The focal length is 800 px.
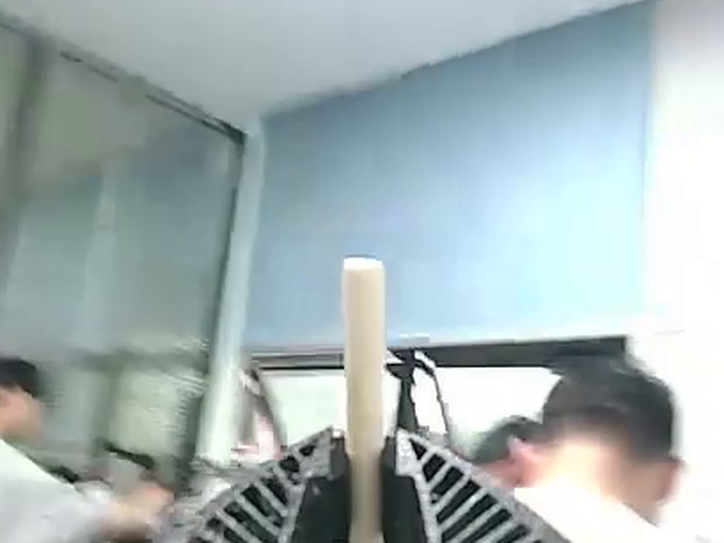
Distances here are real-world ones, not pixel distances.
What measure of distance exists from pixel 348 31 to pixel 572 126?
1083mm

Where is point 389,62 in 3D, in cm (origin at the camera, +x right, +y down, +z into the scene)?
(12.8, -95.5, 374.6)

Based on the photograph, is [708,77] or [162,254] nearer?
[708,77]

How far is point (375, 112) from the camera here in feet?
12.89

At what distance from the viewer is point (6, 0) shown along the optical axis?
12.016ft

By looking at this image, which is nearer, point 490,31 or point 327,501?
point 327,501

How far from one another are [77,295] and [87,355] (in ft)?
0.94

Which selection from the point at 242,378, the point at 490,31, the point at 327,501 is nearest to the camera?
the point at 327,501

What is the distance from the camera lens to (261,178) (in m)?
4.47

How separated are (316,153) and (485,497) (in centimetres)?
412.5

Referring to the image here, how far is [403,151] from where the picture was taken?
3724 mm

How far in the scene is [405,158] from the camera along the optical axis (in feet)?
12.14

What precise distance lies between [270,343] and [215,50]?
1418mm

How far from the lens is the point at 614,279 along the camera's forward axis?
2.78 meters

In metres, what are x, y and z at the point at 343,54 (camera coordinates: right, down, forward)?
(-0.081, -0.982, 3.713)

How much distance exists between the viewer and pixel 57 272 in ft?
12.64

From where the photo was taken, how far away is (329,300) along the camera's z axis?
3.84m

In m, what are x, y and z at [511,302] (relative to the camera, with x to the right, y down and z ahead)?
(0.579, 0.119, 3.076)

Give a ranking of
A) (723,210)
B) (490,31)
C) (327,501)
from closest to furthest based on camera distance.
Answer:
(327,501) < (723,210) < (490,31)

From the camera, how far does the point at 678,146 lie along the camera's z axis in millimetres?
2736

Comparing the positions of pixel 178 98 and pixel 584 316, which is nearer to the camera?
pixel 584 316

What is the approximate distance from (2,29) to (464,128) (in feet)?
6.91

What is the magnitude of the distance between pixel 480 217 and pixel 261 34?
1.28 m
